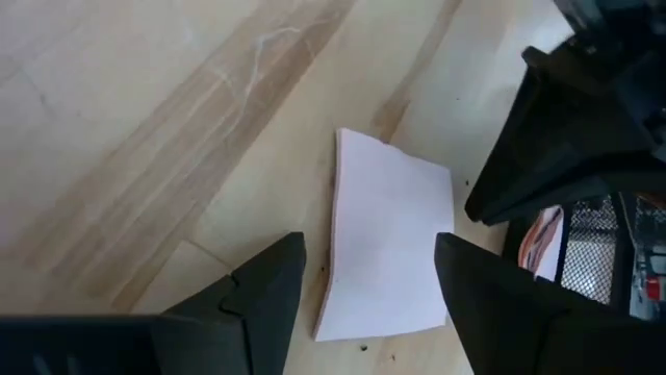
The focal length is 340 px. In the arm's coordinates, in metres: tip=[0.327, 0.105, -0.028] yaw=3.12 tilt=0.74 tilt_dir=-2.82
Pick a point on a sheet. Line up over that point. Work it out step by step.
Sheet: pixel (390, 240)
Going straight down, the gripper lands at: (347, 239)
Gap right in the picture ≈ 0.020 m
Gap up in the picture ≈ -0.004 m
Picture right, in the arm's axes = (cos(yaw), sin(yaw)) = (cos(3.12), sin(3.12)) = (-1.000, 0.022)
Picture up, in the arm's axes = (-sin(yaw), cos(yaw)) = (-0.022, -1.000)
Move = gap right * picture right + gap up * picture up = 0.020 * (-1.000, 0.022) + (-0.004) * (-0.022, -1.000) = (-0.020, 0.004) m
Target = tip + move = (0.327, 0.105) + (-0.020, 0.004) = (0.307, 0.109) m
Distance to move = sqrt((-0.020)^2 + 0.004^2) = 0.02040 m
Already lined up (within 0.02 m)? 0.02040 >= 0.02, so no
